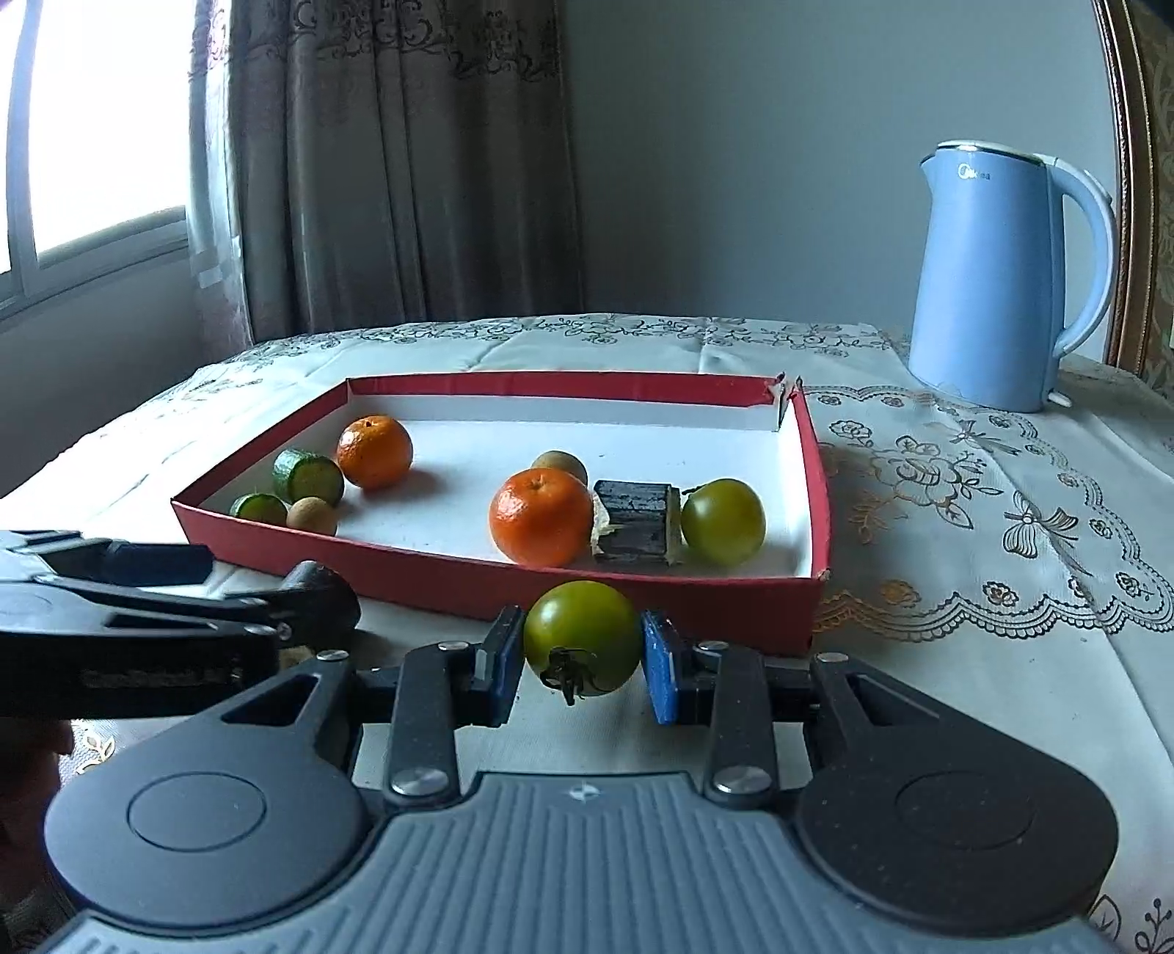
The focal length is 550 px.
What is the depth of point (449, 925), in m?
0.04
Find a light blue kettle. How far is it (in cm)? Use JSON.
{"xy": [992, 339], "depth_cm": 35.3}
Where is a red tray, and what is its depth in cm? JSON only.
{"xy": [743, 604], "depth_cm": 16.9}
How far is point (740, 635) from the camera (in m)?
0.18
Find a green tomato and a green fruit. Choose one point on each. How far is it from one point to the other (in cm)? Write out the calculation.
Green tomato: at (723, 518), depth ≈ 21.0 cm
Green fruit: at (299, 472), depth ≈ 26.6 cm
Difference across the image ≈ 20.7 cm
Depth difference = 26.6 - 21.0 = 5.6 cm
Straight-line distance = √(difference across the image² + depth difference²) = √(20.7² + 5.6²) = 21.4 cm
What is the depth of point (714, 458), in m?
0.30
